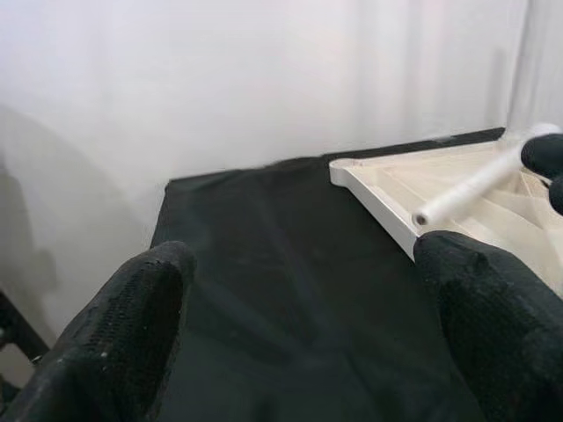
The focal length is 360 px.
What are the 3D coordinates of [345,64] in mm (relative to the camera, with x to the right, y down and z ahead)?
(126, -322, 776)

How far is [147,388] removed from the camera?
0.070 metres

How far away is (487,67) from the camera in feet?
2.667

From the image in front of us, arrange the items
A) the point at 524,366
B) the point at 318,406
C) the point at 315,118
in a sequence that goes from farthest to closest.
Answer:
the point at 315,118, the point at 318,406, the point at 524,366

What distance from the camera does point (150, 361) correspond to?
0.071 meters

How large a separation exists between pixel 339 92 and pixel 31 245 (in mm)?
803

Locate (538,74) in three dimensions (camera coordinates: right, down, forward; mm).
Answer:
(420, -230, 590)

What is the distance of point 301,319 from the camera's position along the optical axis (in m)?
0.333

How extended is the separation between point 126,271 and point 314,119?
2.538 feet

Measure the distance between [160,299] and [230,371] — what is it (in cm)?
23.5

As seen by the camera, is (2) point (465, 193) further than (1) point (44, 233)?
No

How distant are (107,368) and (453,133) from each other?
0.940 metres

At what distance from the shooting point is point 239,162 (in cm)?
82.7

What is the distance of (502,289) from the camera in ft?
0.224

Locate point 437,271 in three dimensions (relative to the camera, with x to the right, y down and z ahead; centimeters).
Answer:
(3.7, 1.5, 8.7)

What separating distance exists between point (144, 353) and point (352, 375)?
9.47 inches

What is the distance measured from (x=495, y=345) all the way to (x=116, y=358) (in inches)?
2.72

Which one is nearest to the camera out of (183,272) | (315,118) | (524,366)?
(524,366)

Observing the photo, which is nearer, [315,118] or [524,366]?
[524,366]

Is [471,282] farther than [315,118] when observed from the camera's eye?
No

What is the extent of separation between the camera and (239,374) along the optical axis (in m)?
0.282

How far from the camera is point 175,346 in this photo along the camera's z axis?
85 millimetres

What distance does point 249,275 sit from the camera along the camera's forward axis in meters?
0.403
